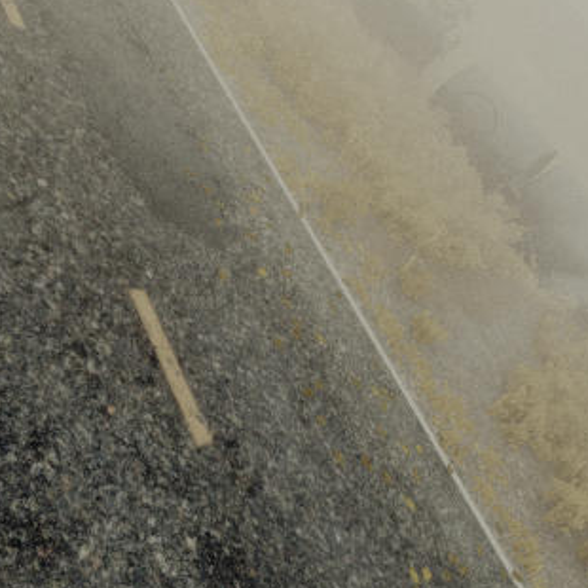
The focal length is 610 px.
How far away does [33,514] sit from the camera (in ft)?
11.1

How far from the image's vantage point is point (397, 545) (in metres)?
5.50

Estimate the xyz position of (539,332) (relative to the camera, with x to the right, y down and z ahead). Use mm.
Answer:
(5220, 912, 13436)

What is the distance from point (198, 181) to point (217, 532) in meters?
4.29

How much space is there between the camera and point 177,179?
6.88 metres

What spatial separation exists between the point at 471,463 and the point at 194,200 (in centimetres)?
488

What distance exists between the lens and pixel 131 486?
3.96 m

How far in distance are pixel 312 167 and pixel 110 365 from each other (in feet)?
22.5

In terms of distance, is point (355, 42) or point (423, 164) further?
point (355, 42)

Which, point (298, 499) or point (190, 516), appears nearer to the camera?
point (190, 516)

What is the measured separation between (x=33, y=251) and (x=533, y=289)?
13338mm

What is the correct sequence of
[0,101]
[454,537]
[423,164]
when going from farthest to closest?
[423,164] → [454,537] → [0,101]

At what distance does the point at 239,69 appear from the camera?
10.9 meters

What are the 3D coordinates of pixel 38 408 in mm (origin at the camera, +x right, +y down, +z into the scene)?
(-1705, 772, 3867)

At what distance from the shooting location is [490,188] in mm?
18369

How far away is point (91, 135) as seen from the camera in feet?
20.5

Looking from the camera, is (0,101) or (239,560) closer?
(239,560)

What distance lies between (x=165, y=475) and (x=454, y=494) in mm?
3949

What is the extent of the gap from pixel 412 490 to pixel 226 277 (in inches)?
116

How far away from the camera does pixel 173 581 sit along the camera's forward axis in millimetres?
3723

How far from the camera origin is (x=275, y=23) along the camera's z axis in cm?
1253

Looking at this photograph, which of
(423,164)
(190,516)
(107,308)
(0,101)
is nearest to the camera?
(190,516)
